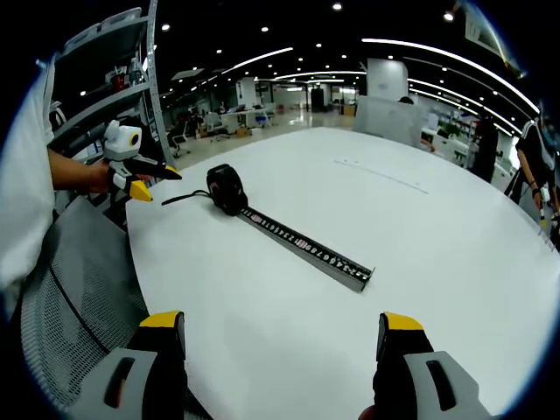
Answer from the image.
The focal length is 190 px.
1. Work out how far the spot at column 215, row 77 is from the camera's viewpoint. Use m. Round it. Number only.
4.30
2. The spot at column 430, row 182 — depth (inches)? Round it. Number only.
16
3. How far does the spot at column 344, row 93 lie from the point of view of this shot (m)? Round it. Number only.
4.56
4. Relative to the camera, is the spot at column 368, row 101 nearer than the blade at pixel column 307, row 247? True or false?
False
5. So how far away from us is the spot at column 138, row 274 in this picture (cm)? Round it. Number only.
23
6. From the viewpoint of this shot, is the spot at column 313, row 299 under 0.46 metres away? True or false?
True
